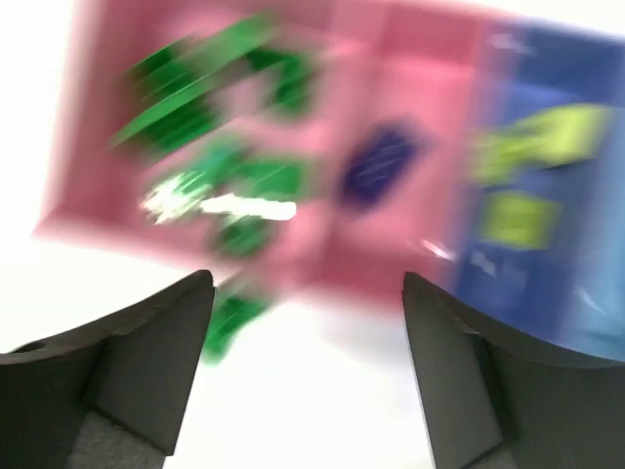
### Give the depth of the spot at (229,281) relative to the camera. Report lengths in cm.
27 cm.

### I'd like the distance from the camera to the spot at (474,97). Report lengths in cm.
21 cm.

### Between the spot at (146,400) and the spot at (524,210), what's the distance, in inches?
10 in.

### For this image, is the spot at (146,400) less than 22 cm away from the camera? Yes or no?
Yes.

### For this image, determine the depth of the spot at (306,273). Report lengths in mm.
274 mm.

